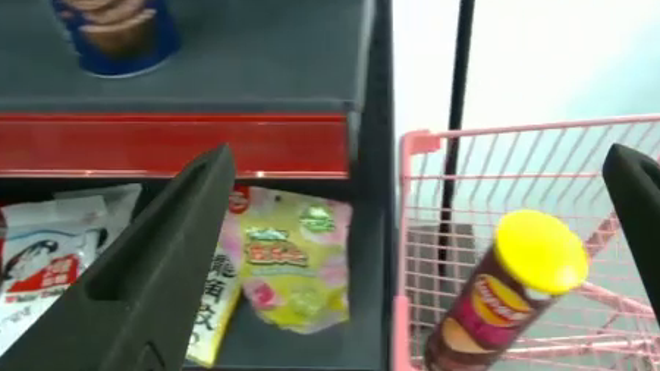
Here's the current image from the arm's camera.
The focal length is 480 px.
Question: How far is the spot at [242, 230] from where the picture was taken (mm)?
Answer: 565 millimeters

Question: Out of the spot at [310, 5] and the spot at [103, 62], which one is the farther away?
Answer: The spot at [310, 5]

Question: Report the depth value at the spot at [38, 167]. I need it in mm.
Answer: 320 millimeters

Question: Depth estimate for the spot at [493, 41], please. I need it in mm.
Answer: 1976 millimeters

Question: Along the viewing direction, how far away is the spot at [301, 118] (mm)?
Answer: 289 millimeters

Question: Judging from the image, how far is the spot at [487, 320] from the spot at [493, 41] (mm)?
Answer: 1848 millimeters

